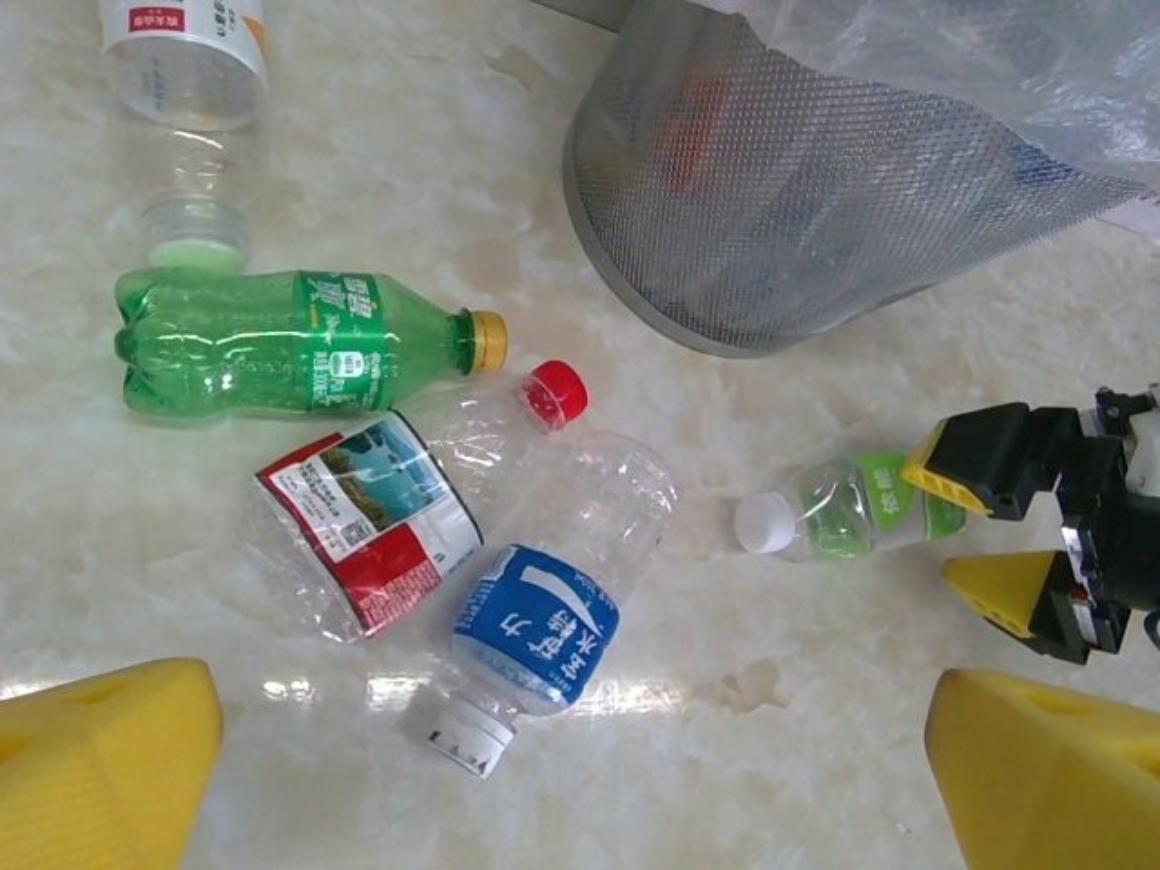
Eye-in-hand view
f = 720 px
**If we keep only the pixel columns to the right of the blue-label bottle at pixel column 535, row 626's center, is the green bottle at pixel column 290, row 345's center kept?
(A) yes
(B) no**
(B)

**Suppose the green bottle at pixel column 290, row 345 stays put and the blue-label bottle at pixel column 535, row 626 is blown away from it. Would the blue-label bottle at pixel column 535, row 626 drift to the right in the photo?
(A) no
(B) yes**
(B)

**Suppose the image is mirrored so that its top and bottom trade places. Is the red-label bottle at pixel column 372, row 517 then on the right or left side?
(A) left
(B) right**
(A)

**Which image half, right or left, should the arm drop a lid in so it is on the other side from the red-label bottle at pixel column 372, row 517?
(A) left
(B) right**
(B)

